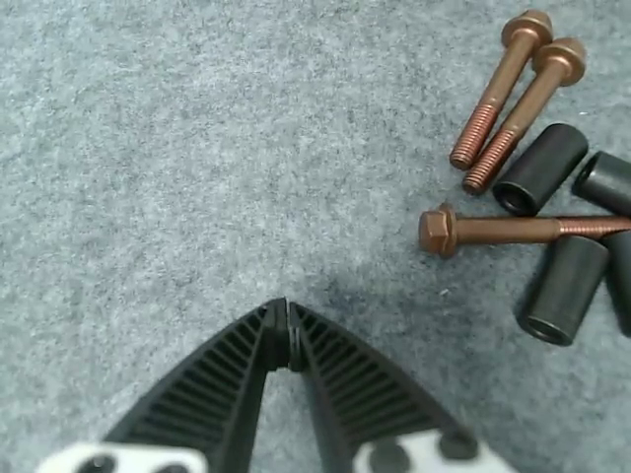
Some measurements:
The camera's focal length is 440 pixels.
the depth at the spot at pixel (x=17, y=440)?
157 mm.
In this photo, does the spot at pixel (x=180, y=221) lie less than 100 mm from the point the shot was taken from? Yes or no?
No.
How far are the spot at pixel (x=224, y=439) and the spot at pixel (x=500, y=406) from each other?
105 mm.
